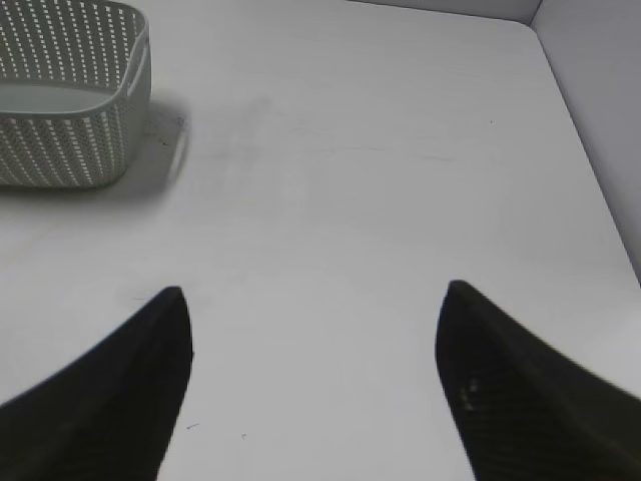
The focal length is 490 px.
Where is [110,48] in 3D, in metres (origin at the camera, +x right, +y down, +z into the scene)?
(-0.186, -0.152, 0.434)

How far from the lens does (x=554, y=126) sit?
492 millimetres

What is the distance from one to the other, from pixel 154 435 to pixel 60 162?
0.999ft

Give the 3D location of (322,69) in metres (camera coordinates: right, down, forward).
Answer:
(-0.001, -0.162, 0.523)

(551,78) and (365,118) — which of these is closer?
(365,118)

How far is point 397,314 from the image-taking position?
0.343m

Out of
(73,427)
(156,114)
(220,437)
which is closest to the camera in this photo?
(73,427)

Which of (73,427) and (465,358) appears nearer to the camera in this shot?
(73,427)

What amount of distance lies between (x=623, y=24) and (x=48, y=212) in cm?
52.0

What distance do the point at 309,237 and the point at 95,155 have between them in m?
0.165

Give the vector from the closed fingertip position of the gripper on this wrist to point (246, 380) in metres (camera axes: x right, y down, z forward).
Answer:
(-0.046, 0.072, 0.184)

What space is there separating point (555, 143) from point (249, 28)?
1.148 ft

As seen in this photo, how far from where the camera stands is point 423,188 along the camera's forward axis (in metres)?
0.423

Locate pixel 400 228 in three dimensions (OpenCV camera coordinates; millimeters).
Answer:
(62, 5, 393)

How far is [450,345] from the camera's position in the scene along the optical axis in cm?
11.2

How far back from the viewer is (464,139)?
469 mm

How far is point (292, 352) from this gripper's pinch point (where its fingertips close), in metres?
0.208

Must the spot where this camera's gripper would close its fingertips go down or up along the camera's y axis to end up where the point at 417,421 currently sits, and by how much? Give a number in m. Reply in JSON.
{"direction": "down", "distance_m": 0.094}

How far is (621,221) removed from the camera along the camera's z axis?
42.4 cm

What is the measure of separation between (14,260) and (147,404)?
1.030 feet

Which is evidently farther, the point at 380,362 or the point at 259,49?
the point at 259,49

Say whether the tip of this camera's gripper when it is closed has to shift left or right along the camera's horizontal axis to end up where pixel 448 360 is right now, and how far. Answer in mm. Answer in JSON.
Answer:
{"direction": "right", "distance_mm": 30}

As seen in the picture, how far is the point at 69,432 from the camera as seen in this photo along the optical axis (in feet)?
0.213

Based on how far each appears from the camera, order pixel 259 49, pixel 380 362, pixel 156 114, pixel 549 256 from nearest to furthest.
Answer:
pixel 380 362 < pixel 549 256 < pixel 156 114 < pixel 259 49

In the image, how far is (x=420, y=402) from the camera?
305mm

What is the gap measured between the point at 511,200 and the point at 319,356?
8.64 inches

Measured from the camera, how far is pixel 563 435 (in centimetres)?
6.7
